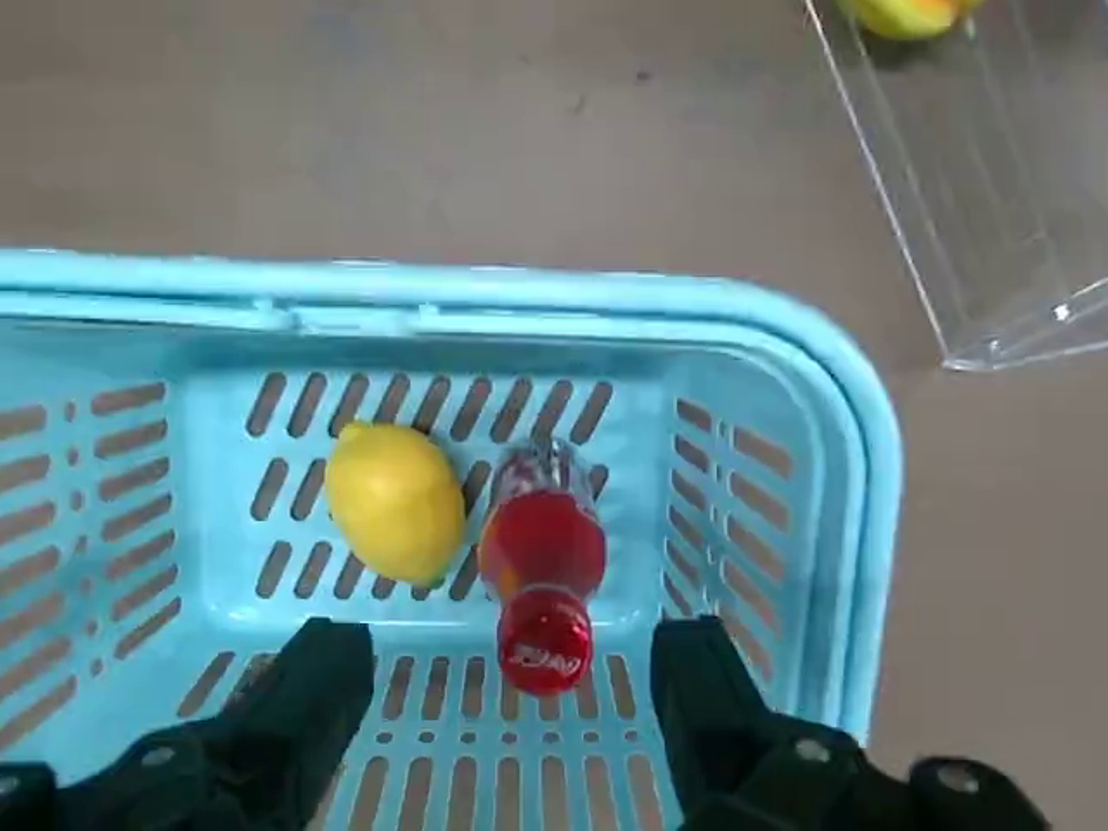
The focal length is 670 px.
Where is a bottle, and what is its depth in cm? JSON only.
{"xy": [541, 549], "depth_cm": 23.6}
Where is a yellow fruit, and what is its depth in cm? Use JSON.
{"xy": [393, 494], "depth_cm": 31.3}
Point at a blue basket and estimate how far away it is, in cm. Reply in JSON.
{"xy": [179, 393], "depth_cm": 34.3}
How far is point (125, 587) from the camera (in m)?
0.31
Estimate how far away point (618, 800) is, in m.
0.28
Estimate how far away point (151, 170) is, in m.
0.34
